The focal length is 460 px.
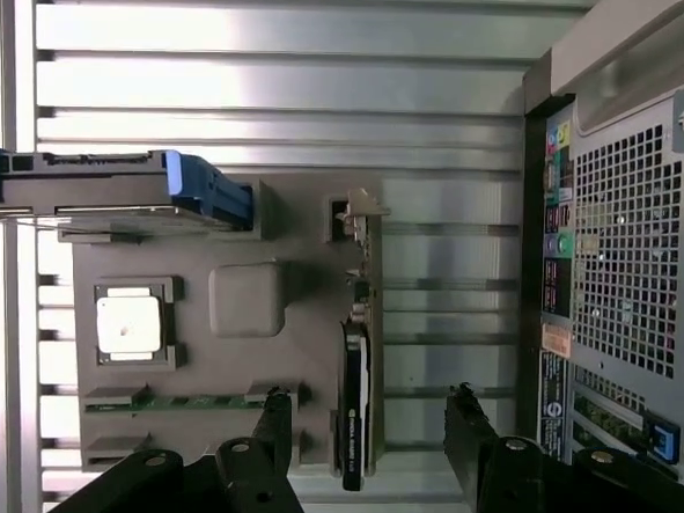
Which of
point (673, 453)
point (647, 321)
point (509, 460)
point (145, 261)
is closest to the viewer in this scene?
point (509, 460)

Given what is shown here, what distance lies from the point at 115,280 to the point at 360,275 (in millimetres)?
171

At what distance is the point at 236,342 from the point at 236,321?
14.8 cm

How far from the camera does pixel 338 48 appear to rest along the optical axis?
327mm

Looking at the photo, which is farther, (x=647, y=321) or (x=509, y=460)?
(x=647, y=321)

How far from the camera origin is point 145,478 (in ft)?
0.28

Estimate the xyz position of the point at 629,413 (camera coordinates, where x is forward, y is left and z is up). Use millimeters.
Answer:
(220, -143, -78)

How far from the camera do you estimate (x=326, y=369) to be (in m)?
0.33

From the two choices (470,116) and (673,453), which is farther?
(470,116)

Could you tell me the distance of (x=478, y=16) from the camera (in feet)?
1.07

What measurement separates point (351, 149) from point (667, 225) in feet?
0.66

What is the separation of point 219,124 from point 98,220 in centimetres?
14.6

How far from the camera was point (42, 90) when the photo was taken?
0.33 m

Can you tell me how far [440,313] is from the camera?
33.0 centimetres

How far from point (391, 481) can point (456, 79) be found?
29.6 cm

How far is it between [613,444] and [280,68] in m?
0.32

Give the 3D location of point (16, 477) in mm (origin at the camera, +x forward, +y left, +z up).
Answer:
(332, 240, -163)

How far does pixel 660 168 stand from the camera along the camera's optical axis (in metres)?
0.20

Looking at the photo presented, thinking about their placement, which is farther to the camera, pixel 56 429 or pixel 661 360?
pixel 56 429

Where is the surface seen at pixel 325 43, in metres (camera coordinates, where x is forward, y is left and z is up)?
(0.327, 0.012, 0.152)

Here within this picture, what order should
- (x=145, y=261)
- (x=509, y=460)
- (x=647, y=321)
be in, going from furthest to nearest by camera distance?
(x=145, y=261) > (x=647, y=321) > (x=509, y=460)

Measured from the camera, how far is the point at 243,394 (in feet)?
1.05

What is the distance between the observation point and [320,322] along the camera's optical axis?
0.32 meters
